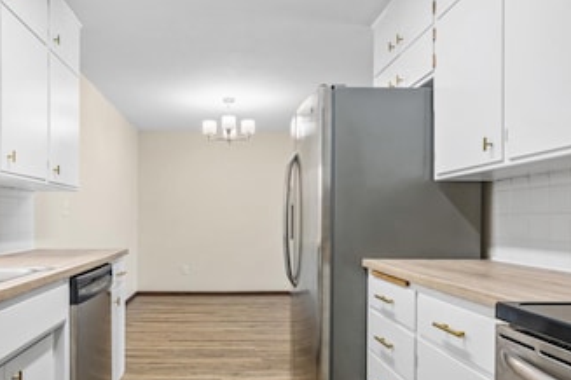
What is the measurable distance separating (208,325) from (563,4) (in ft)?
14.6

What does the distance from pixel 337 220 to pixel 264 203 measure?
5.16 meters

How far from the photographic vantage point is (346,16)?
11.3 feet

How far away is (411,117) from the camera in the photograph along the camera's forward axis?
269 centimetres

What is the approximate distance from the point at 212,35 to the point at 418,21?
148 cm

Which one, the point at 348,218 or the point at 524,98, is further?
the point at 348,218

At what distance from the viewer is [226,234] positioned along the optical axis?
7.64m

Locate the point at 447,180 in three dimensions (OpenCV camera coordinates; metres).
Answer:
(0.77, -0.04, 2.64)

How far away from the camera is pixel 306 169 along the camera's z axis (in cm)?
293

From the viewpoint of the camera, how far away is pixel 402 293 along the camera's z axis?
2.09 meters

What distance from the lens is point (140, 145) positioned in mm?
7506

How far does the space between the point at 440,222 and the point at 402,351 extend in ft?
2.63

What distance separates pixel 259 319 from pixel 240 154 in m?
2.85

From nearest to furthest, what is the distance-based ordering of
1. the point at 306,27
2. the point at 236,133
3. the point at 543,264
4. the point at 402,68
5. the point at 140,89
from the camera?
1. the point at 543,264
2. the point at 402,68
3. the point at 306,27
4. the point at 140,89
5. the point at 236,133

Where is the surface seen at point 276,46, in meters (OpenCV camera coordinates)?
(-0.08, -1.06, 3.94)

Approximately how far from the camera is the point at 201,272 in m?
7.55

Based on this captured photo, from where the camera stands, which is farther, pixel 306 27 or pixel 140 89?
pixel 140 89

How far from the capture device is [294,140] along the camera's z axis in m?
3.28

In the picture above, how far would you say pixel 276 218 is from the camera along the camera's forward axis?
25.3ft

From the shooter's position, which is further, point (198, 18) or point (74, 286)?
point (198, 18)

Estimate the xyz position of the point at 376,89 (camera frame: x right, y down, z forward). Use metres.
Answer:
(0.44, -0.49, 2.69)

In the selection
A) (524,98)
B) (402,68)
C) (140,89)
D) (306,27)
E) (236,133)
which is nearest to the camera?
(524,98)

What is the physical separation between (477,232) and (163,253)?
5.56 meters
